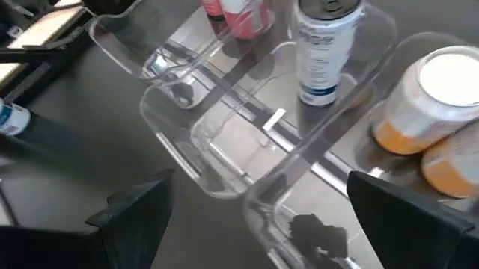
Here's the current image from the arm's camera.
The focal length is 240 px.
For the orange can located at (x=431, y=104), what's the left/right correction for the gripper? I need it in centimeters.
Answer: Right 14.3 cm
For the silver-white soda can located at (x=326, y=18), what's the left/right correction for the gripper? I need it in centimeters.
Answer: Right 6.0 cm
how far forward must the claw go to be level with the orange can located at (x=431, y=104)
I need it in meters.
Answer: 0.095 m
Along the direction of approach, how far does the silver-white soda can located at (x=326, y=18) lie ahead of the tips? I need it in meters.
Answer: 0.125 m
